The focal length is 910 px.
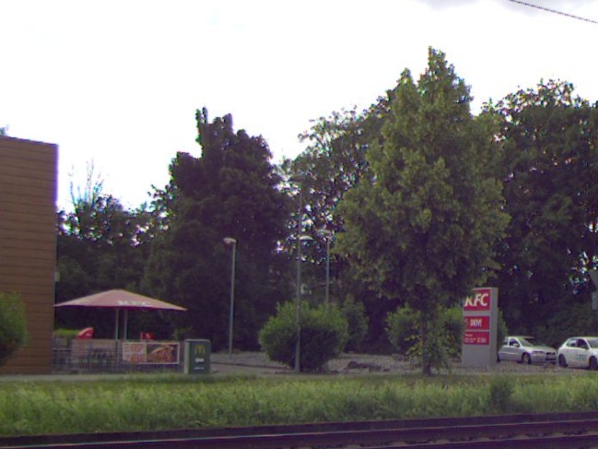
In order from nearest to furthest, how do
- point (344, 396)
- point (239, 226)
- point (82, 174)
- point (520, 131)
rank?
point (344, 396) → point (239, 226) → point (520, 131) → point (82, 174)

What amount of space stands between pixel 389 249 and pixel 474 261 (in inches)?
107

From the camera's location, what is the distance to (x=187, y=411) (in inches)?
455

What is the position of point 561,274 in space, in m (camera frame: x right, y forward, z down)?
(16.13, 54.04, 2.84)

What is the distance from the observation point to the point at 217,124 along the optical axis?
54.3 metres

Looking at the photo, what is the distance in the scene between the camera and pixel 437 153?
960 inches

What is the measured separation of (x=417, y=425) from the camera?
38.3ft

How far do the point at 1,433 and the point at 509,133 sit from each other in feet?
174

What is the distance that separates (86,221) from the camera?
240ft

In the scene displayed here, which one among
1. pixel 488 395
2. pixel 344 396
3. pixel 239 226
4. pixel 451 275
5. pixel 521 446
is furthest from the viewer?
pixel 239 226

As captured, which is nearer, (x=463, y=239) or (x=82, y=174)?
(x=463, y=239)

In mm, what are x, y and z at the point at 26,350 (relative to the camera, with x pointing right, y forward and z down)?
(-9360, 33187, 4289)

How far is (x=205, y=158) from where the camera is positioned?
53.9 metres

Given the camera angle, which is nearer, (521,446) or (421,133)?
(521,446)

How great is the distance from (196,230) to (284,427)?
4078 centimetres

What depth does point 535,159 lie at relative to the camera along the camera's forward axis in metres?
56.7

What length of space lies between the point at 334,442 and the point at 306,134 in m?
65.1

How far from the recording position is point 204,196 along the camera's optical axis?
52.8 meters

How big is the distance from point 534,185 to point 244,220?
18.5 meters

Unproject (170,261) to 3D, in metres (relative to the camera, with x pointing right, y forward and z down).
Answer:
(-6.95, 52.39, 2.07)

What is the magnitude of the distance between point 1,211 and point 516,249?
30.7 m

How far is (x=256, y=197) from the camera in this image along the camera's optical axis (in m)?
52.9
